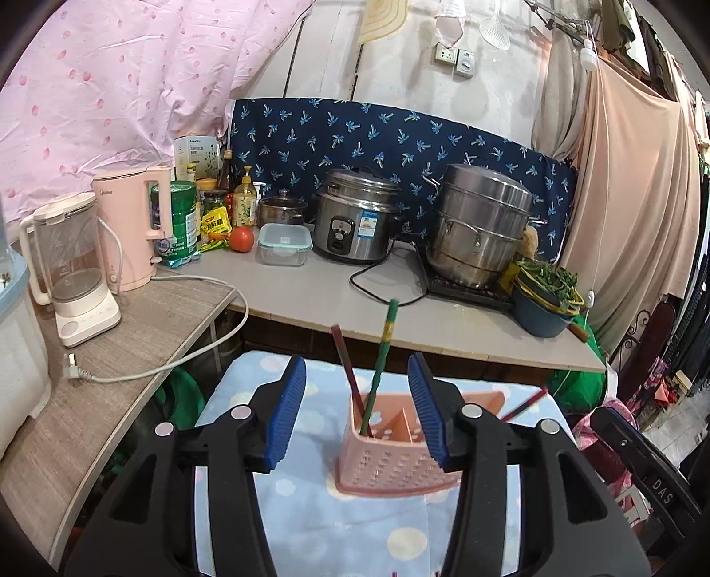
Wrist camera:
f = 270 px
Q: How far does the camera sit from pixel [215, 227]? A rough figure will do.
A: 0.76m
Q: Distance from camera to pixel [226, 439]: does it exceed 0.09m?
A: no
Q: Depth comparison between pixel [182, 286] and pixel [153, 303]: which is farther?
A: pixel [182, 286]
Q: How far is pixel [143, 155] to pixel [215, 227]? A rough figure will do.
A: 0.34m
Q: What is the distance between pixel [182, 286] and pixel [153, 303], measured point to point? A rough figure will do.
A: 0.08m
